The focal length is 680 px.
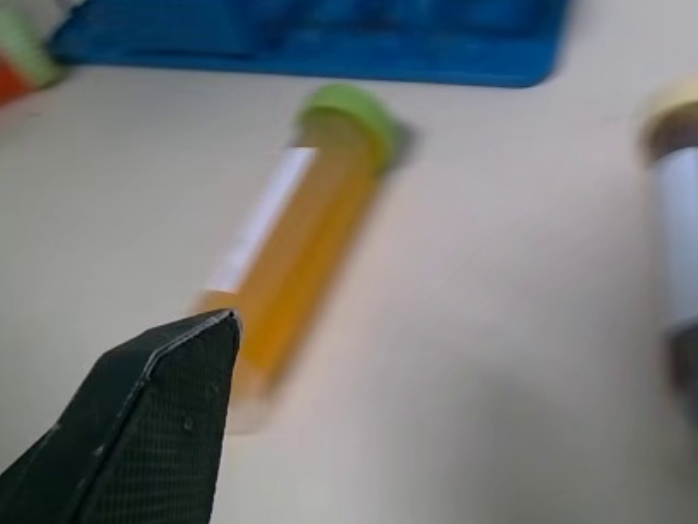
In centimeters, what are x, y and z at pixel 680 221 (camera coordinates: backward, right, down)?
(-17.8, 9.1, -1.1)

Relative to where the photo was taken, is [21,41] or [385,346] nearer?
[385,346]

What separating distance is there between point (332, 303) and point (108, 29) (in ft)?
0.68

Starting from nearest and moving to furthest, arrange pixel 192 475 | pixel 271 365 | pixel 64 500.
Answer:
pixel 64 500, pixel 192 475, pixel 271 365

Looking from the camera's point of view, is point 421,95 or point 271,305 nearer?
point 271,305

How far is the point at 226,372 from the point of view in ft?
0.31

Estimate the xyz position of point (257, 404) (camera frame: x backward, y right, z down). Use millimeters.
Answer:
(-196, -26, 41)

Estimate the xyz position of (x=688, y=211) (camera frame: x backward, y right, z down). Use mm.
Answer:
(-178, 93, -14)

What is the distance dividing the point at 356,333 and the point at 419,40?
13.6 cm

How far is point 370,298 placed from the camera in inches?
8.32

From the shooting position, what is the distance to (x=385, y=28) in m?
0.28

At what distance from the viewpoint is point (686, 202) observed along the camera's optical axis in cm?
18.0

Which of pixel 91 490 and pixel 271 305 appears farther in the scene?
pixel 271 305

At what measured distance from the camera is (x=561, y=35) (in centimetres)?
27.5

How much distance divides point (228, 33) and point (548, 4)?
134 millimetres

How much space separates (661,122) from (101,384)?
0.619 ft

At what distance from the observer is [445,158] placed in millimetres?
244

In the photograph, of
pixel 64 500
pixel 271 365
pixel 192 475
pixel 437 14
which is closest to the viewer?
pixel 64 500

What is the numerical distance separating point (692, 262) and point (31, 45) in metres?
0.29

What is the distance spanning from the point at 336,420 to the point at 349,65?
155 mm

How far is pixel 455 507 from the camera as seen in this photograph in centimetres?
16.4

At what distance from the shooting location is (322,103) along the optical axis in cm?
23.0

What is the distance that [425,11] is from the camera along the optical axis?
0.870 ft
